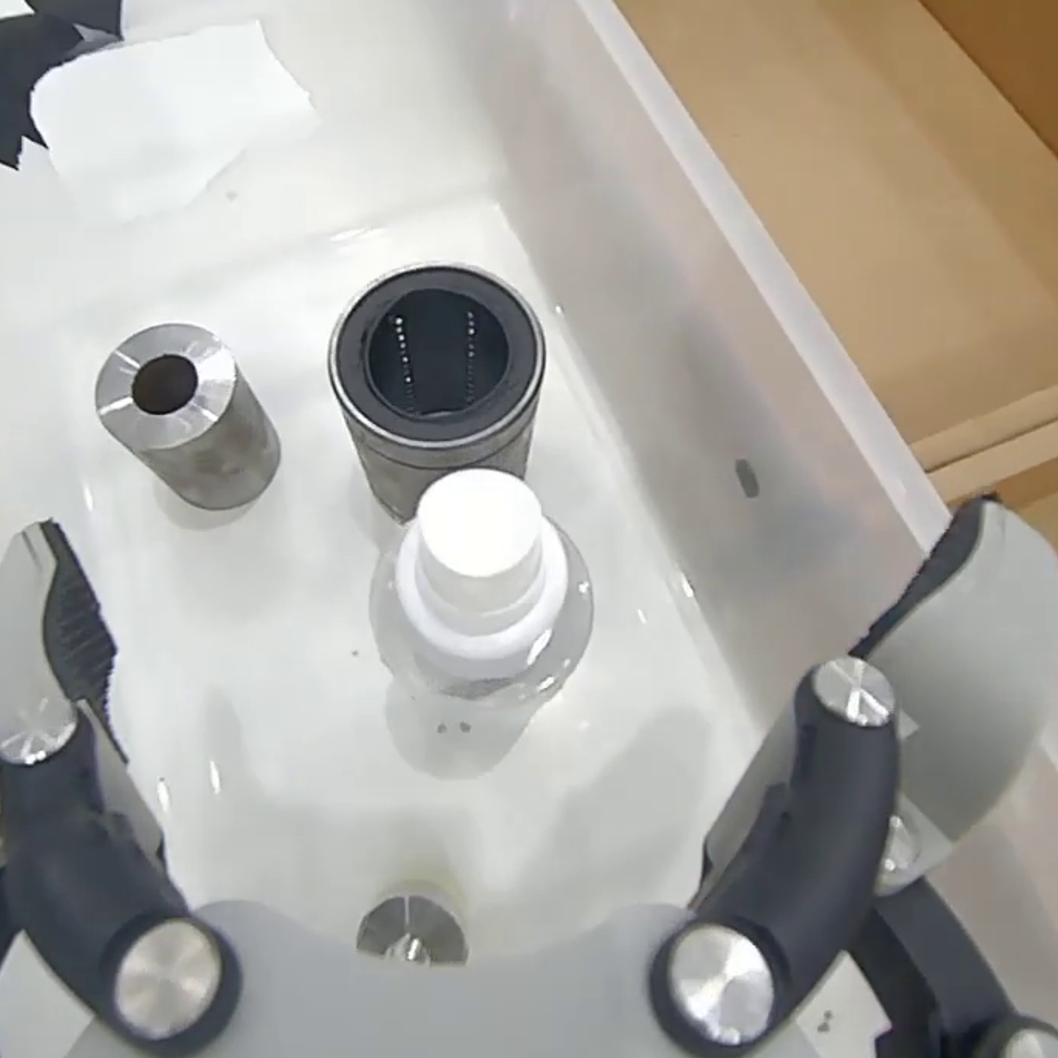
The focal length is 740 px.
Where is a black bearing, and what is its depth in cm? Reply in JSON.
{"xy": [437, 384], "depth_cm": 20.1}
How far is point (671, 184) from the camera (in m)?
0.164
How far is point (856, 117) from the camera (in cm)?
28.5
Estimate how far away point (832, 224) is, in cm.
26.6
